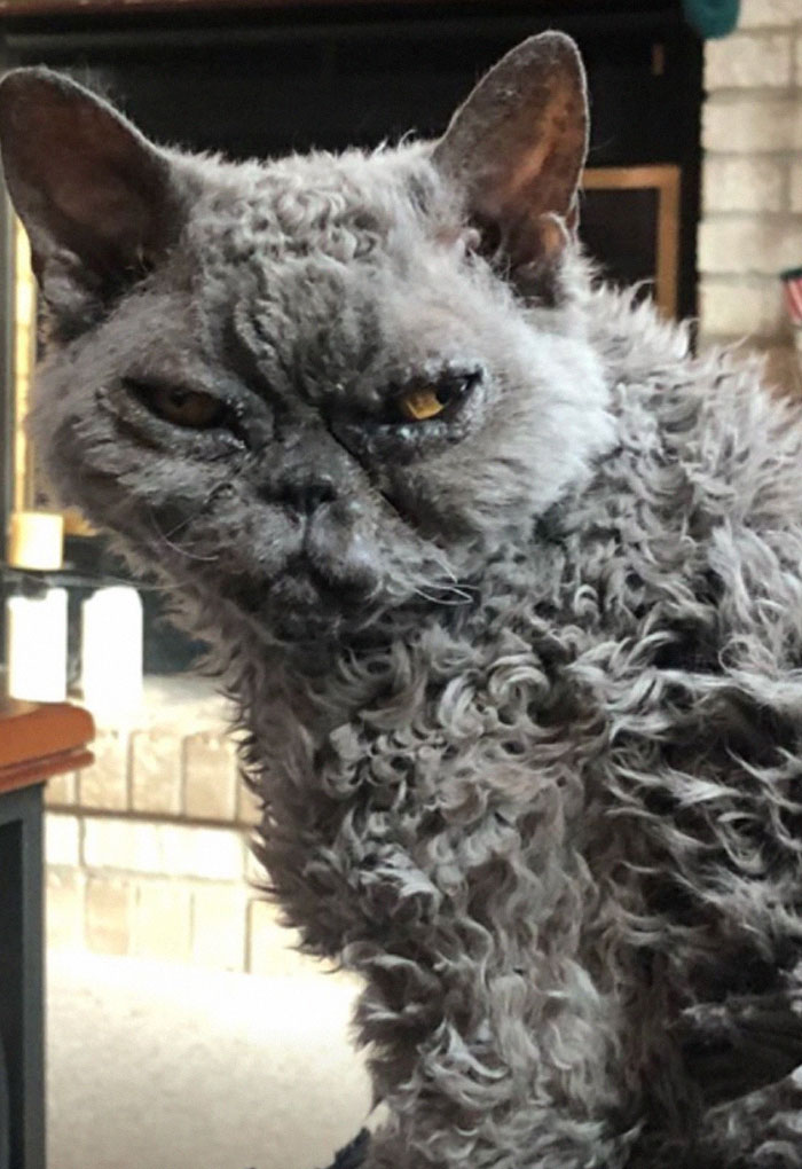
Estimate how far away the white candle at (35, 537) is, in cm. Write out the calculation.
Edge pixels: (36, 511), (36, 571)
True size ≈ 9.9 cm
Apparent size = 571 − 511 = 60 px
Focal length ≈ 1230 px
Distance from the camera = focal length × true size / apparent size = 1230 × 9.9 / 60 = 202.9 cm
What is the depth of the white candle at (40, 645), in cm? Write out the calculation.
Edge pixels: (49, 589), (49, 703)
True size ≈ 18.0 cm
Apparent size = 703 − 589 = 114 px
Distance from the camera = focal length × true size / apparent size = 1230 × 18.0 / 114 = 194.2 cm
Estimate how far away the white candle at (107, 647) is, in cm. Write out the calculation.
Edge pixels: (111, 587), (111, 726)
True size ≈ 22.9 cm
Apparent size = 726 − 587 = 139 px
Distance from the camera = focal length × true size / apparent size = 1230 × 22.9 / 139 = 202.6 cm
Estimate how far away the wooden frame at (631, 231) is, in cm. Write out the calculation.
Edge pixels: (668, 165), (668, 316)
True size ≈ 22.9 cm
Apparent size = 316 − 165 = 151 px
Distance from the camera = focal length × true size / apparent size = 1230 × 22.9 / 151 = 186.5 cm
